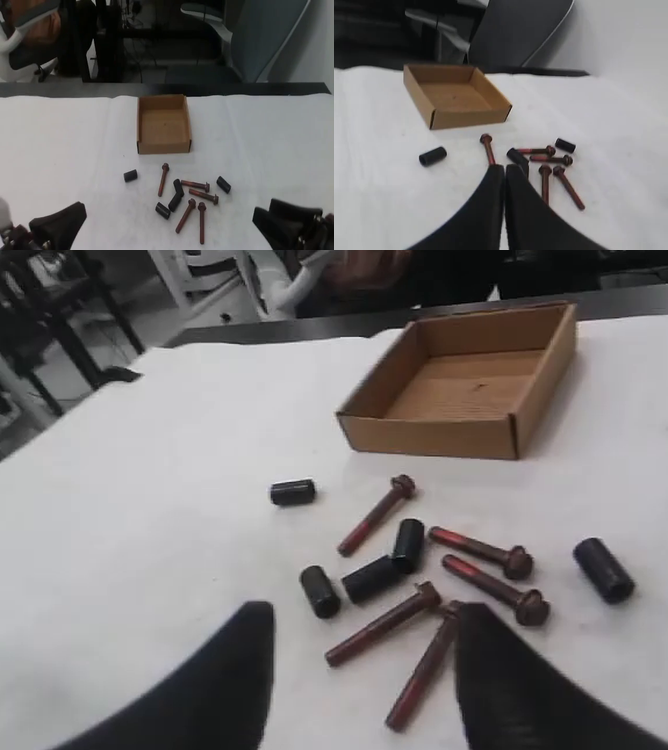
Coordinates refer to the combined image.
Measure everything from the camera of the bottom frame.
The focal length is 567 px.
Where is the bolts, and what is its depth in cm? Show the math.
Pixel: (384, 624)
Edge pixels: (325, 658), (436, 591)
Size in pixels = √((436 − 325)² + (658 − 591)²) = 130 px
True size ≈ 7.4 cm
Depth = focal length × true size / size in pixels = 567 × 7.4 / 130 = 32.3 cm
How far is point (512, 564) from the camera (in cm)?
32.2
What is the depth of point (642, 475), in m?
0.359
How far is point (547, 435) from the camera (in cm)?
41.9
